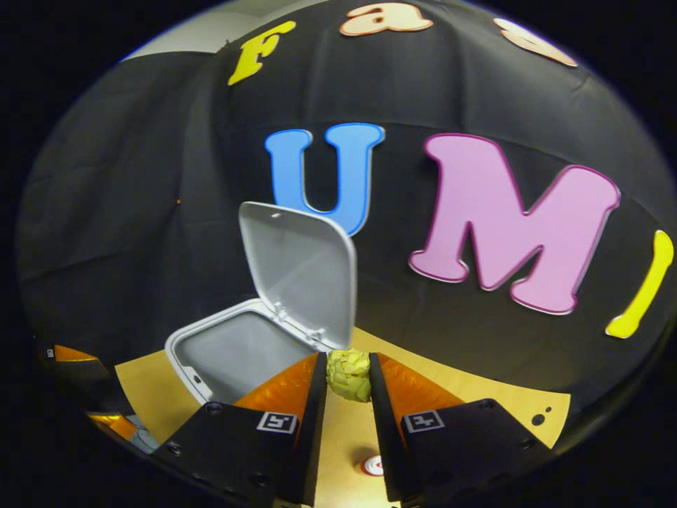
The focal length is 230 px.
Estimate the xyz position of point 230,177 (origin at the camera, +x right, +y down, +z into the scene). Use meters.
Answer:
(-0.311, -0.252, 0.561)

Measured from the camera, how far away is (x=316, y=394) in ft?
0.28

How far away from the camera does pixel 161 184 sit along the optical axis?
58.4 cm

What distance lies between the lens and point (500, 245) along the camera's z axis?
1.021 feet

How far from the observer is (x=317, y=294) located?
242 mm

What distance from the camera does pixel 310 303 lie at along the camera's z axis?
0.26m

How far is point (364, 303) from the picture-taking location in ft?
1.91

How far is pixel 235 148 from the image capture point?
51.1cm

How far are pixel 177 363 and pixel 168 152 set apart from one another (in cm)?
73.5

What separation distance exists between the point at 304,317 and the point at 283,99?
563 mm

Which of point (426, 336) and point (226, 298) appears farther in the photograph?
point (226, 298)

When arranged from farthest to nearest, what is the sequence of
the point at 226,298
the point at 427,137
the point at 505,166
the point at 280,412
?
the point at 226,298 > the point at 427,137 > the point at 505,166 > the point at 280,412

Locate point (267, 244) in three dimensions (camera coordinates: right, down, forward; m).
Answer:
(-0.085, -0.013, 0.262)

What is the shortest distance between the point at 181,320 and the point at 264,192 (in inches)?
36.75

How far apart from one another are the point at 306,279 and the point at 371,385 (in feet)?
0.52

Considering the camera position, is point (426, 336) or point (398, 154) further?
point (426, 336)

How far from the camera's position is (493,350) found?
39.4 cm

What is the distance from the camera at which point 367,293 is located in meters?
0.56

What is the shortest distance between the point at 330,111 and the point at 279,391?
0.52 m

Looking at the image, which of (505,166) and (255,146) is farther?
(255,146)

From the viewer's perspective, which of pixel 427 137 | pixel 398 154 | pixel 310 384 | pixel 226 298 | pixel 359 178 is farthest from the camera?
pixel 226 298

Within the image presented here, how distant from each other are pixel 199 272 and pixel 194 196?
374 millimetres

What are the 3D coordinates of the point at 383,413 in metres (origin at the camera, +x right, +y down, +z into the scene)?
(0.019, 0.074, 0.069)
